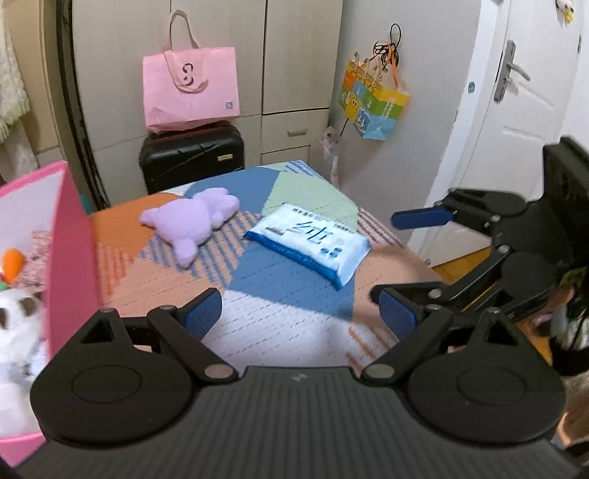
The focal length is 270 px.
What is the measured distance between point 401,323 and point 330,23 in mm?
1180

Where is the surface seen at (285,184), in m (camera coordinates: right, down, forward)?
(-0.018, -0.062, 0.399)

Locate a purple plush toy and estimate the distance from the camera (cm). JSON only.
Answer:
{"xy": [191, 220], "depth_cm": 27.8}

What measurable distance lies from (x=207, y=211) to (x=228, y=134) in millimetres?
624

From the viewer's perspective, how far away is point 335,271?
0.26 m

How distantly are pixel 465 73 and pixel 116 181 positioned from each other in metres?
1.22

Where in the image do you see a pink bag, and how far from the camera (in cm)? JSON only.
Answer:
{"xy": [189, 88], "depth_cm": 73.2}

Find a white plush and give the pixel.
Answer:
[18,324]

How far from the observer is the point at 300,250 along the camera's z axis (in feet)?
0.89

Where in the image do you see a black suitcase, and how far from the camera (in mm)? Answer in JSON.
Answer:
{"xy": [191, 158], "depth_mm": 784}

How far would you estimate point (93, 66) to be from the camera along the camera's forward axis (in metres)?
0.59

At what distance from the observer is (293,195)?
38.0 centimetres

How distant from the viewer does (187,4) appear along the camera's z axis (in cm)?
61.9

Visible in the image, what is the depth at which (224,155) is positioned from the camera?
0.83 m

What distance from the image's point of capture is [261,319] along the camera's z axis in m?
0.23

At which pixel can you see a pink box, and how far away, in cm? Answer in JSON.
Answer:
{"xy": [70, 254], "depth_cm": 17.3}

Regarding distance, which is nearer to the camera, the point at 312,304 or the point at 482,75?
the point at 312,304

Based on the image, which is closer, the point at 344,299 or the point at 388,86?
the point at 344,299

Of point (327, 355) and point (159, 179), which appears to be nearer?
point (327, 355)

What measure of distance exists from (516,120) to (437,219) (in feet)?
2.97

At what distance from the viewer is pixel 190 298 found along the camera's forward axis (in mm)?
240

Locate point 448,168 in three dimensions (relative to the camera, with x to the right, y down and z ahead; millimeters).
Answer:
(473, -183, 751)

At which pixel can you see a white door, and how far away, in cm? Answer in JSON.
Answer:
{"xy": [515, 129], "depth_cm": 72.1}
